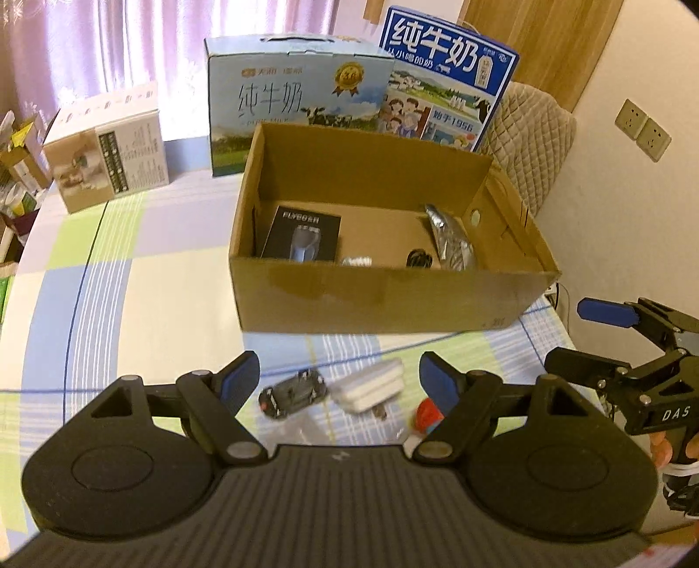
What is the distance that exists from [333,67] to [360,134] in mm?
123

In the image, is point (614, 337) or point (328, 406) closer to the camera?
point (328, 406)

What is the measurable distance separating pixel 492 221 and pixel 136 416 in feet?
1.532

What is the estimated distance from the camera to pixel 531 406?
0.233 ft

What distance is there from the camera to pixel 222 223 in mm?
419

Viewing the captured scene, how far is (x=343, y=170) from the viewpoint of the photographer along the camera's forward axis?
424mm

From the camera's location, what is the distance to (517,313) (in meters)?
0.360

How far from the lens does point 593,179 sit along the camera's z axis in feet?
2.261

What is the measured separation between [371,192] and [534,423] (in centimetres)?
42.8

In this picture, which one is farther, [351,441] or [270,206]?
[270,206]

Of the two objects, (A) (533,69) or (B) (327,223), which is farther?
(A) (533,69)

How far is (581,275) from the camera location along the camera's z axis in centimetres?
78.2

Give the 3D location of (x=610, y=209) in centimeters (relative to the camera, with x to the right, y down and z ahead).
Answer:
(74.0, -18.6, 65.3)

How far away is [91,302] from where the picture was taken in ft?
1.017

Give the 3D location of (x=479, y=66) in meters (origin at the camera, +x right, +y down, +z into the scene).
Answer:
(0.228, -0.348, 0.417)

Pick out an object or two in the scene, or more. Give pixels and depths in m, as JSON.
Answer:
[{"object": "charger", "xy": [371, 385], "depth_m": 0.267}, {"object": "toy car", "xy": [292, 393], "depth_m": 0.292}, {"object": "shaver box", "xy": [302, 233], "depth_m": 0.370}, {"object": "foil pouch", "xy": [452, 240], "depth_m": 0.417}, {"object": "open-topped cardboard box", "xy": [384, 296], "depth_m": 0.290}]

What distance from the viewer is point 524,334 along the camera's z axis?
0.403 m

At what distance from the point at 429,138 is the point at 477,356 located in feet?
1.312
